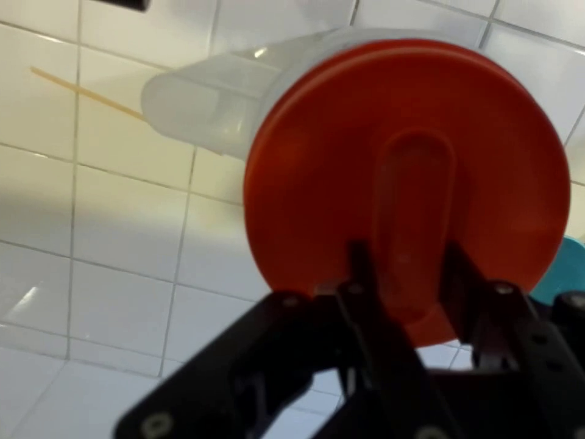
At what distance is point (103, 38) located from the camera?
15.57 inches

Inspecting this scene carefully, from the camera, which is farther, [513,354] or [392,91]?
[392,91]

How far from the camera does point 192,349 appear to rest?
1.764 feet

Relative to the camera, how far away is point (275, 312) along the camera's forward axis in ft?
0.378

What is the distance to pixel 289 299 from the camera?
0.393 ft

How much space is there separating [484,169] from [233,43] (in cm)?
29.8

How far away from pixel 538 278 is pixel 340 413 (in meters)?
0.117

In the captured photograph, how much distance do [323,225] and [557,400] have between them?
0.097 meters

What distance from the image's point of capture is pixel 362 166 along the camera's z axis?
14.8cm

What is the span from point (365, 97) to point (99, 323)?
0.491 m

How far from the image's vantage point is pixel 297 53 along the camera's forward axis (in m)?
0.384

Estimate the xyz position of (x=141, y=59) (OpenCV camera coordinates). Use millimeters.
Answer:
(-131, -139, 400)

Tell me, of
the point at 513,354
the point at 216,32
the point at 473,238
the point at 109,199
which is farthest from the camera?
the point at 109,199

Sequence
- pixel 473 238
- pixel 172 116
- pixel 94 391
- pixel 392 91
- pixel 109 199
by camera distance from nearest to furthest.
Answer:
pixel 392 91, pixel 473 238, pixel 172 116, pixel 109 199, pixel 94 391

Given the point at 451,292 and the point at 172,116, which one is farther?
the point at 172,116

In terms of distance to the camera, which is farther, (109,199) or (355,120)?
(109,199)

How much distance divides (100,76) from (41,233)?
0.608 ft

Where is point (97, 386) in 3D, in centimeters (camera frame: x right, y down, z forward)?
(-22.8, 19.6, 54.3)

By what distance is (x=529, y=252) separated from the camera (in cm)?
16.0

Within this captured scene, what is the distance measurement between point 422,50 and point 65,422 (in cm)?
52.8

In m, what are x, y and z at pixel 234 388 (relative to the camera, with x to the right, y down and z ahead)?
(-0.012, 0.034, 0.091)

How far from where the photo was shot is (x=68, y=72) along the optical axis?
0.411 meters

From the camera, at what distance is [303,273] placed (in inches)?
6.63
